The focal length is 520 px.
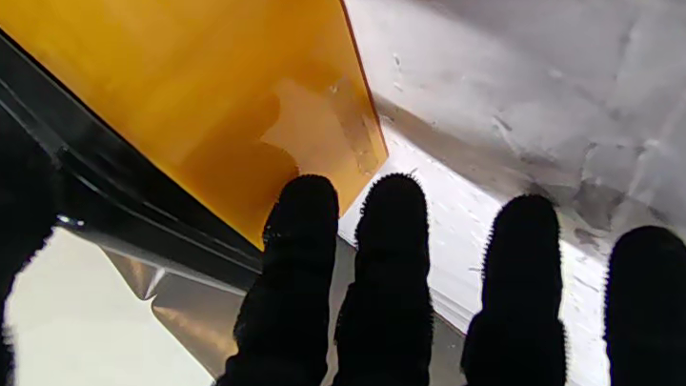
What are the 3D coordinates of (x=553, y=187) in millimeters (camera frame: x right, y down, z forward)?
(53, -1, 131)

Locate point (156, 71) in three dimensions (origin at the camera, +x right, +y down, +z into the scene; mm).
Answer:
(-41, -27, 117)

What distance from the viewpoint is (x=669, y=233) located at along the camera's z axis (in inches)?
4.15

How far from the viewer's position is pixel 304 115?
14.4 centimetres

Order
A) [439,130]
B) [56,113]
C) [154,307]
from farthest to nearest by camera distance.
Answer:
[154,307] → [439,130] → [56,113]

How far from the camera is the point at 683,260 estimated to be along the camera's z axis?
103 millimetres

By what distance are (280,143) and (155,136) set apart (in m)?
0.04

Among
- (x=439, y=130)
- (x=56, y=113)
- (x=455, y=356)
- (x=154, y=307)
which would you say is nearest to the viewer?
(x=56, y=113)

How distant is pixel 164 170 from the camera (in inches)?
4.47

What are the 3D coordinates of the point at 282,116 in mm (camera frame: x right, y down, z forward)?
(-16, -20, 137)

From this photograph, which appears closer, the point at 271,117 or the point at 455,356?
the point at 271,117

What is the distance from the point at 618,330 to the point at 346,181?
93mm

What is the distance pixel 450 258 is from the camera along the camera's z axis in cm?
26.9

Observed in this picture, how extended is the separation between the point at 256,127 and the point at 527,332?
7.9cm

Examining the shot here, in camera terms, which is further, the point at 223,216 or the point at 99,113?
the point at 223,216

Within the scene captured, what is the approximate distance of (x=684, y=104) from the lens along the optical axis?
0.08 m

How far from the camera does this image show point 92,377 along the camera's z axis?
504mm

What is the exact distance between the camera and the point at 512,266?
11.9cm

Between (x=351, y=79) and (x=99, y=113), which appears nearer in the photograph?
(x=99, y=113)

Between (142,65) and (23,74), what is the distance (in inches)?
1.27

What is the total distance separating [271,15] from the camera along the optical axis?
0.412 feet

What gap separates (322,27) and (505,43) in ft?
0.17

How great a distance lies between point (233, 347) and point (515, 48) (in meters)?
0.45
